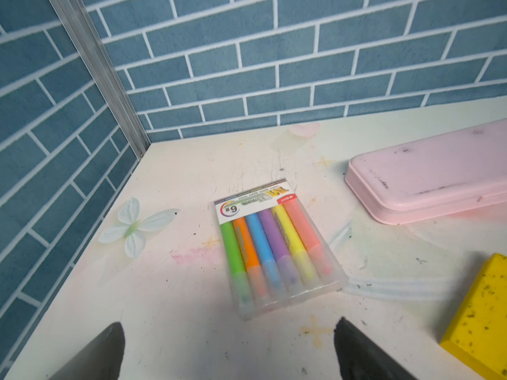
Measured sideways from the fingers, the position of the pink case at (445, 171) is 21.8 cm right.
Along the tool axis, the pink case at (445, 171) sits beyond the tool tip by 14.3 cm.
